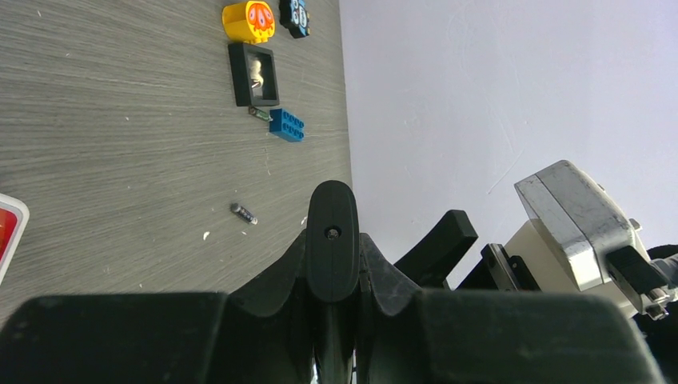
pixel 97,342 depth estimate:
3 centimetres
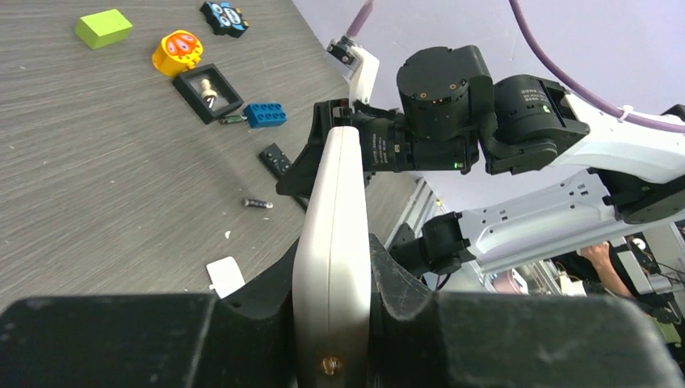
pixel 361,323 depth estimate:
7 centimetres
